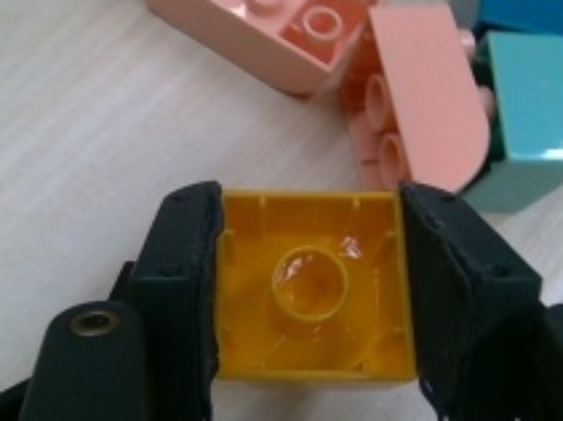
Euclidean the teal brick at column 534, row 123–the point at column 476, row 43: 0.027 m
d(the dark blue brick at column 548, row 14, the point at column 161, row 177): 0.099 m
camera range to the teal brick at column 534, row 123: 0.123 m
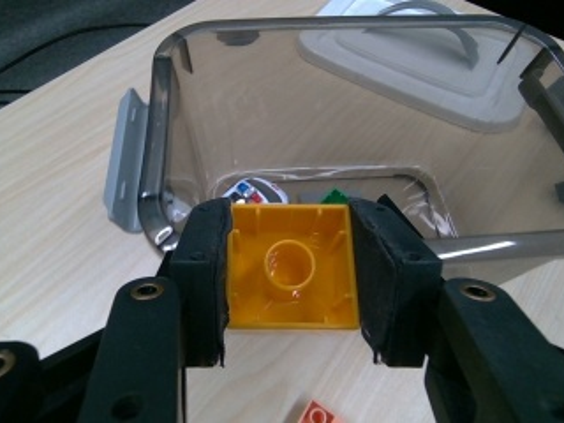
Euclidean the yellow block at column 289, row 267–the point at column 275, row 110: 0.206 m
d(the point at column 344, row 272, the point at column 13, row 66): 1.632 m
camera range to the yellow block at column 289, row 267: 0.104 m
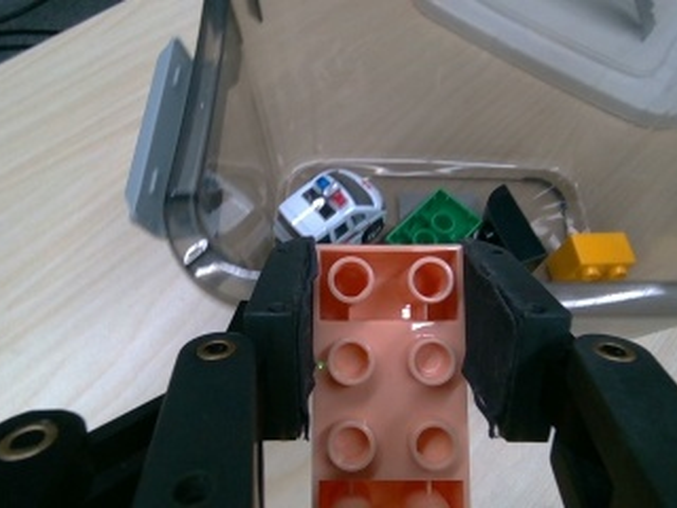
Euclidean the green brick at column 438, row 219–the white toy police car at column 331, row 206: 0.063 m
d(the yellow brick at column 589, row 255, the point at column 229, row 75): 0.202 m
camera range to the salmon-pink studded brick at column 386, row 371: 0.098 m
